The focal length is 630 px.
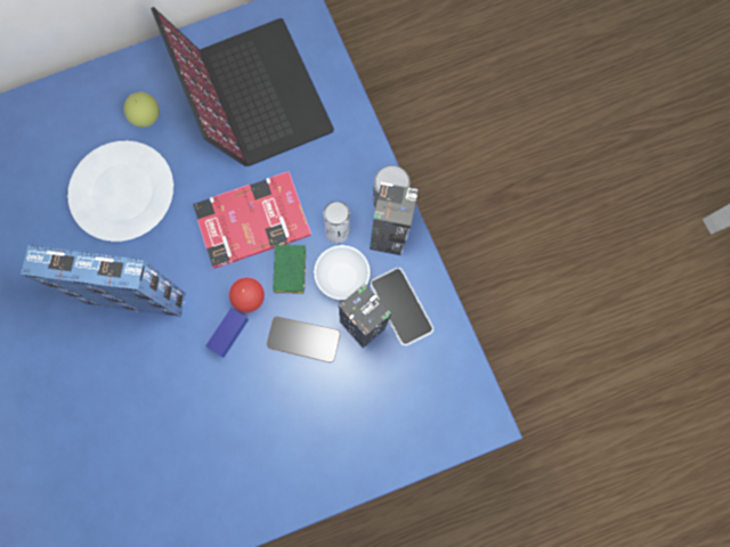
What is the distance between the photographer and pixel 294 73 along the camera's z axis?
4.801ft

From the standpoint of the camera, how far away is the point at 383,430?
1.29 metres

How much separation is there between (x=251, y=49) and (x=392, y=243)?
23.56 inches

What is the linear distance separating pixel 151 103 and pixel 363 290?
67.3 cm

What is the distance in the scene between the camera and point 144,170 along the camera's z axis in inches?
55.35

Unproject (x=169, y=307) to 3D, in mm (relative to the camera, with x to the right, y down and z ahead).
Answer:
(-395, 68, 1241)

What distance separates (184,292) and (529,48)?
5.598ft

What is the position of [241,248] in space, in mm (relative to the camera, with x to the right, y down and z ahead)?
(-271, -54, 1357)

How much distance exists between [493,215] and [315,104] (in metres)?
0.99

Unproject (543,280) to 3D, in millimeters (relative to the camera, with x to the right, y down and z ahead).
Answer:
(606, 25, 2188)

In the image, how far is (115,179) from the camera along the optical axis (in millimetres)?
1399

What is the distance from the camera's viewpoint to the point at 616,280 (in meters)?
2.20

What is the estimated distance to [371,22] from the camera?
2404 millimetres

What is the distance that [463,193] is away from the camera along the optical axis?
2254 millimetres

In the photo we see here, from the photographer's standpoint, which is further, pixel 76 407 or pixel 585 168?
pixel 585 168

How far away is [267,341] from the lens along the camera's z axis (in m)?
1.32

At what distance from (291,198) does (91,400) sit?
609 mm

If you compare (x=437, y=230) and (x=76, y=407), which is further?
(x=437, y=230)

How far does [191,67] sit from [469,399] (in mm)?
920

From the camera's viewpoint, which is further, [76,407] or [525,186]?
[525,186]

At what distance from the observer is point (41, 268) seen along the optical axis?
41.47 inches
